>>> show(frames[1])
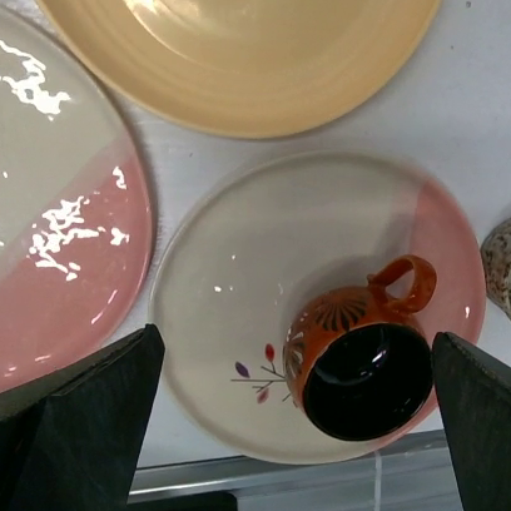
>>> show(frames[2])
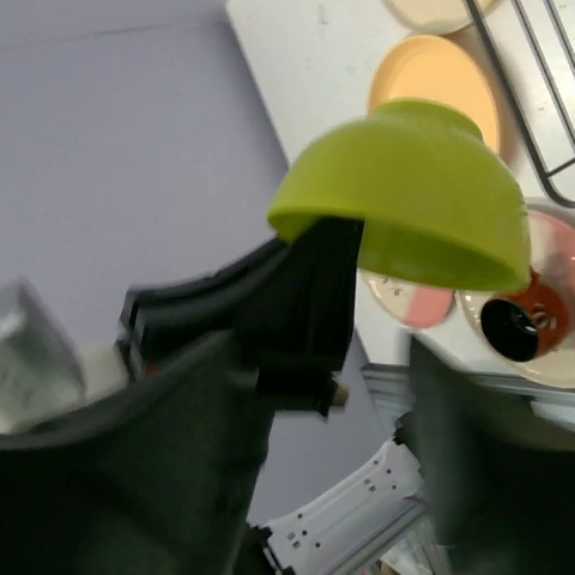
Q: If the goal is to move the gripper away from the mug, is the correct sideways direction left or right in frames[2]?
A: Left
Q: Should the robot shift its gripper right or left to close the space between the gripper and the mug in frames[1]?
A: Right
